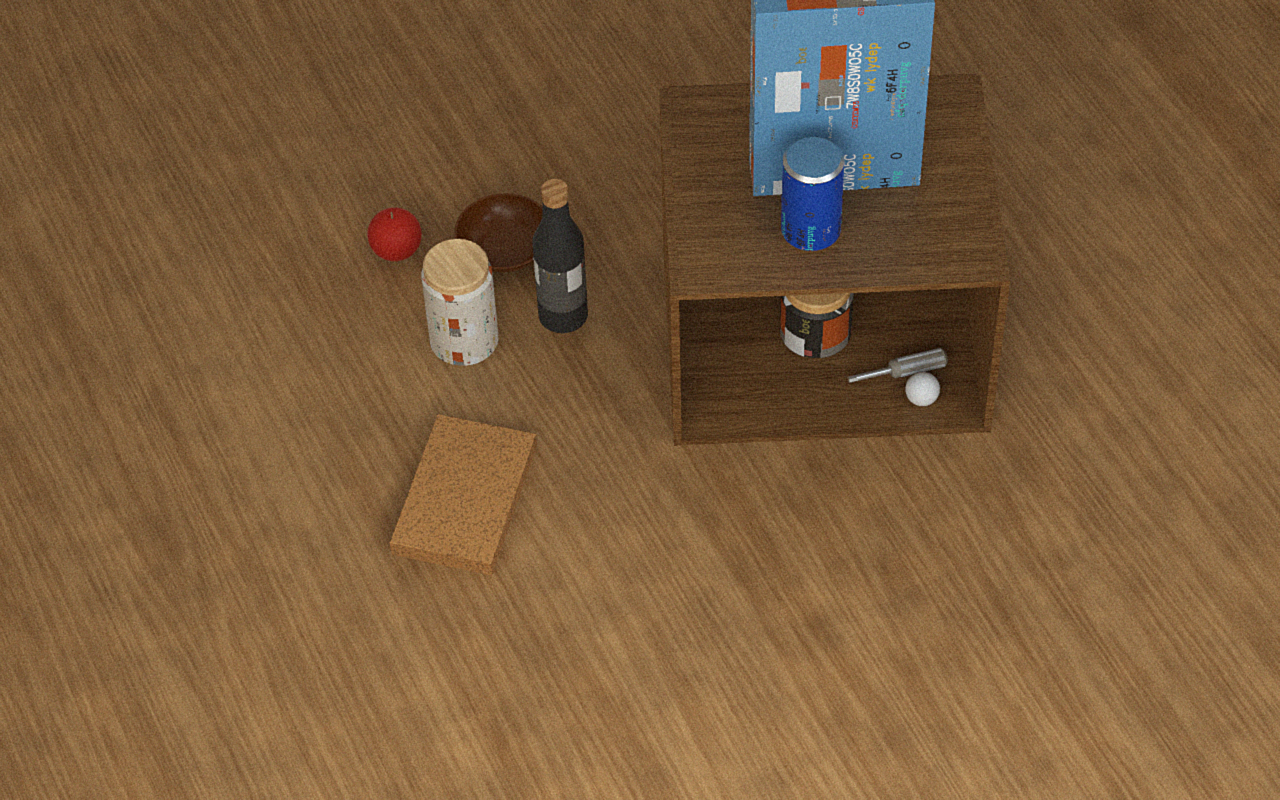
Depth of the box at 464,494 from the viewer?
=> 3.33 m
how far apart the box at 464,494 and the screwdriver at 908,365
=> 0.54 m
Depth of the spot at pixel 1255,685 from the viewer?
=> 3.19 m
What distance is the screwdriver at 908,365 from the camera at?
=> 3.42 m
The bowl at 502,229 — depth?
=> 3.59 m
The spot at pixel 1255,685 is how far from the spot at pixel 458,326?
=> 0.99 m
